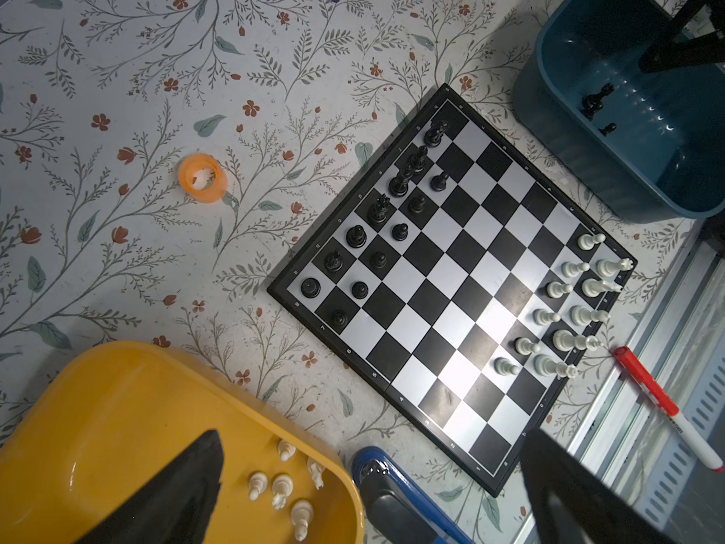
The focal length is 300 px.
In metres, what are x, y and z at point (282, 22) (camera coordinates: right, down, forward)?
(-0.088, -0.257, 0.339)

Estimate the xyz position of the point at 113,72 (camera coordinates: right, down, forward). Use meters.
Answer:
(-0.250, -0.187, 0.313)

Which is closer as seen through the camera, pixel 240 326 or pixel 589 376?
pixel 240 326

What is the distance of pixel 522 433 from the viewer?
0.292m

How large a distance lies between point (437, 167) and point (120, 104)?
0.324 meters

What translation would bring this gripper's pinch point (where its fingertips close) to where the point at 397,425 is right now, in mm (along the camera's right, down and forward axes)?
(33, 90, 204)

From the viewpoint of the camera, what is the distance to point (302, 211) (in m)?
0.315

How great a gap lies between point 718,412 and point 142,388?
0.601 meters

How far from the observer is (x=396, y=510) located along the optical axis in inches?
9.20

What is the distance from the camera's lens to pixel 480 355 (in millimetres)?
298

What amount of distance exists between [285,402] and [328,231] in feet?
0.517

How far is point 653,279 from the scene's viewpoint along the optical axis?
344 mm

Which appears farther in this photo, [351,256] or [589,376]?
[589,376]

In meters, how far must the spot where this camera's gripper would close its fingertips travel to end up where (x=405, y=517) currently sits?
0.191

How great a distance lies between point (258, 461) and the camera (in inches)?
10.92

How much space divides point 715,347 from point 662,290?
0.086 metres

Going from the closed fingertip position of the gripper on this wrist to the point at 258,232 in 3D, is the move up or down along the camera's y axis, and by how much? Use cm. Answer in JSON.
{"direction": "up", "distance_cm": 8.7}

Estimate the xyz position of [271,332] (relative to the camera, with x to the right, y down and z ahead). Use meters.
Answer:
(-0.087, 0.054, 0.297)

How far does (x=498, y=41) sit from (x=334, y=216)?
0.956ft

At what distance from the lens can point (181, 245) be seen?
0.300 meters

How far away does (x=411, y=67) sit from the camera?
0.348 m

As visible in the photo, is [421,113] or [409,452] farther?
[421,113]

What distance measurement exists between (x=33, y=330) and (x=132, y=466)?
0.143 metres

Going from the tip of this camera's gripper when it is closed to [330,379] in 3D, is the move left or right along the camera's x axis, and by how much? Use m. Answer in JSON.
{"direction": "left", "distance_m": 0.033}

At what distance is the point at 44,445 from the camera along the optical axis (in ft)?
0.762
